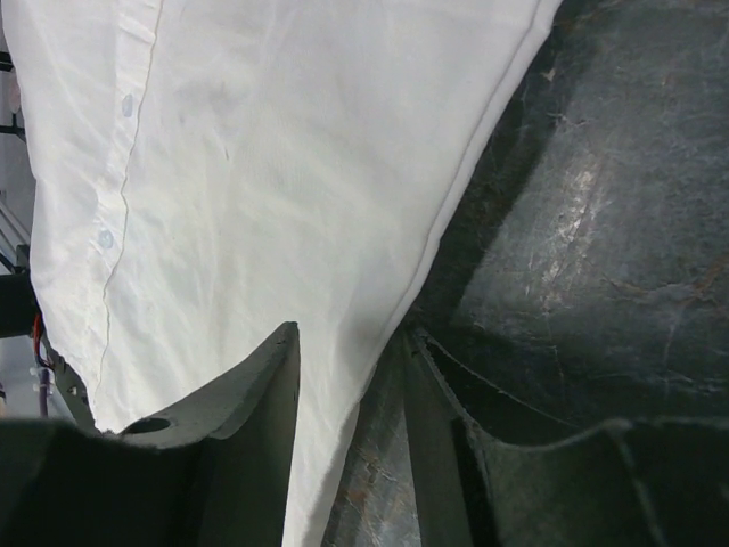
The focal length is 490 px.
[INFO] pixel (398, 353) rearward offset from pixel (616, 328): 4.6 cm
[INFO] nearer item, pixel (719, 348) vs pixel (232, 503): pixel (232, 503)
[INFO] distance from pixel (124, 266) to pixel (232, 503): 24.9 cm
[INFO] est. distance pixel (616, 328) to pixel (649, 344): 0.7 cm
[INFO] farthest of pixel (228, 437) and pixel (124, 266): pixel (124, 266)
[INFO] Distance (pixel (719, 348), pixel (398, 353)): 8.5 cm
